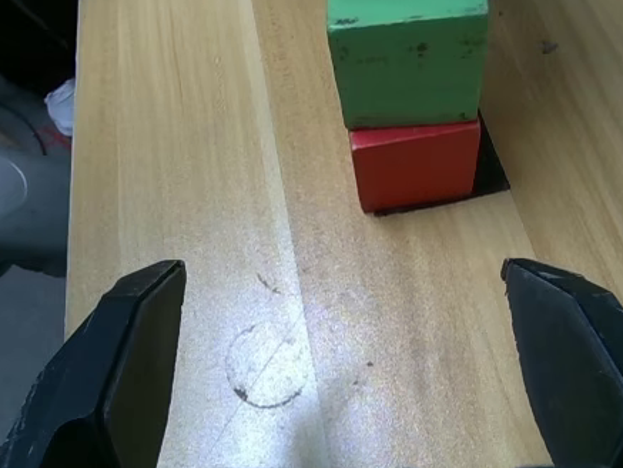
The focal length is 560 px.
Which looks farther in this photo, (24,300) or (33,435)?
(24,300)

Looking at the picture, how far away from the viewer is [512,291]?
12.1 centimetres

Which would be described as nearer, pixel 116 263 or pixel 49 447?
pixel 49 447

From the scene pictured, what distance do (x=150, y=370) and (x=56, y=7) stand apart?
1282 mm

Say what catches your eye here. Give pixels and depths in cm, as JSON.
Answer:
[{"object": "red block", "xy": [415, 163], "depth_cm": 18.4}, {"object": "green block", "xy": [408, 23], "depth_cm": 14.1}]

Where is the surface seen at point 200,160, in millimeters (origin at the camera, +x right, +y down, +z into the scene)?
(-47, -31, 237)

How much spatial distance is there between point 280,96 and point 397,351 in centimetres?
12.4

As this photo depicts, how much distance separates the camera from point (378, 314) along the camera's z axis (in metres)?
0.191

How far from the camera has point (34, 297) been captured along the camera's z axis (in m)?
1.094

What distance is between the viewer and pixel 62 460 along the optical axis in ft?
0.241

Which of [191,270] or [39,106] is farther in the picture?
[39,106]

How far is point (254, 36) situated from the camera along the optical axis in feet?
0.877

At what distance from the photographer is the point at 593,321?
93 millimetres

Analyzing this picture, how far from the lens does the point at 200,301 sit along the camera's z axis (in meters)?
0.205

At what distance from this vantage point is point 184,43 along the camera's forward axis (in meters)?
0.273

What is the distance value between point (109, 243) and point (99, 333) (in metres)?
0.143

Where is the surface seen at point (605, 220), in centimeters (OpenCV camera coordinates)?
(9.9, -0.4, 19.3)

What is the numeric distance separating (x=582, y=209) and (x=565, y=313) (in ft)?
0.363
